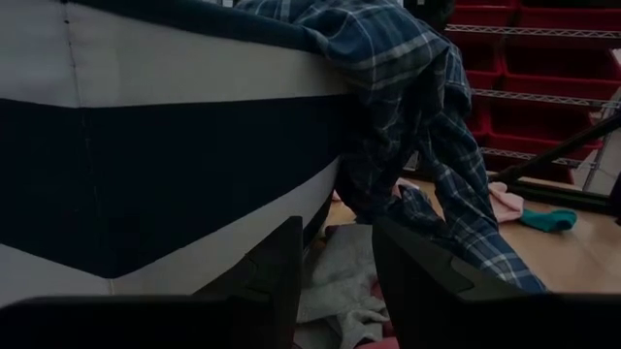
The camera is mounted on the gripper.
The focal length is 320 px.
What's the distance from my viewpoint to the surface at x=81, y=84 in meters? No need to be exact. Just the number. 0.08
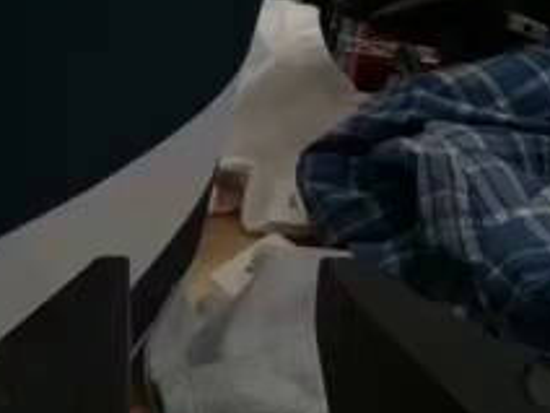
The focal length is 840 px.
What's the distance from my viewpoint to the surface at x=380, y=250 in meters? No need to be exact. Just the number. 0.44
